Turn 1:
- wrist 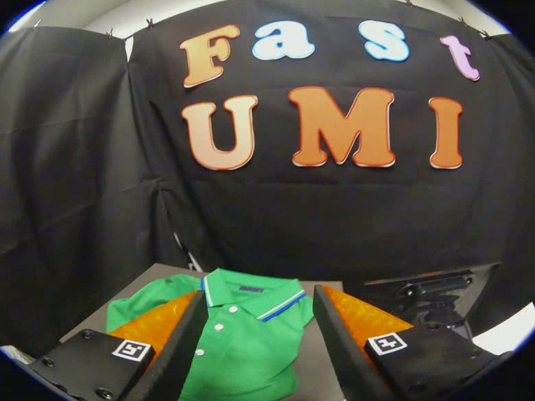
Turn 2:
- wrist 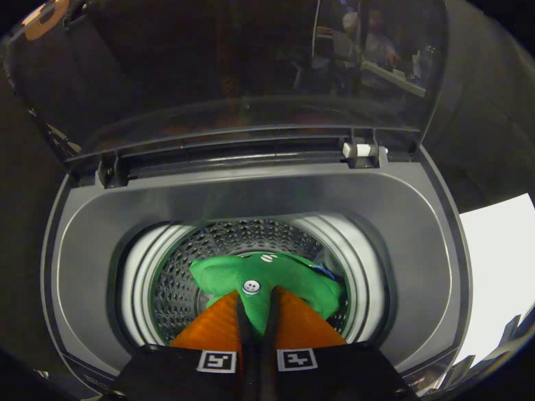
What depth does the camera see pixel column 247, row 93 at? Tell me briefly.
159 mm or so.

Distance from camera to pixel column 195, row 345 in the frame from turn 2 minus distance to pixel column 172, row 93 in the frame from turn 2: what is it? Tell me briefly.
Roughly -75 mm.

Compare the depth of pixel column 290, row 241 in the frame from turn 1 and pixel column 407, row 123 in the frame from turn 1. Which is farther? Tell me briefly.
Probably pixel column 290, row 241 in the frame from turn 1.

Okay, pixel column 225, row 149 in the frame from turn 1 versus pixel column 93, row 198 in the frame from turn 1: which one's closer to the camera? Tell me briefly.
pixel column 93, row 198 in the frame from turn 1

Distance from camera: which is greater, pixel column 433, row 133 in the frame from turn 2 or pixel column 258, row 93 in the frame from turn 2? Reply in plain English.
Looks like pixel column 433, row 133 in the frame from turn 2.

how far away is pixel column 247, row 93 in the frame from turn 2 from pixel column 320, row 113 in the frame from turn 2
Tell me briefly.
About 66 mm, straight-line.

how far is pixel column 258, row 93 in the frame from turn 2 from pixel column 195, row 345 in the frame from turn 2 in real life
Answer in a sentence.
It's about 196 mm.

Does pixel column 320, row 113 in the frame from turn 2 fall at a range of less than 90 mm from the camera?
no

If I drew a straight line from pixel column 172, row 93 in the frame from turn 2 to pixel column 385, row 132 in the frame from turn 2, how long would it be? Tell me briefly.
Best guess: 206 mm.

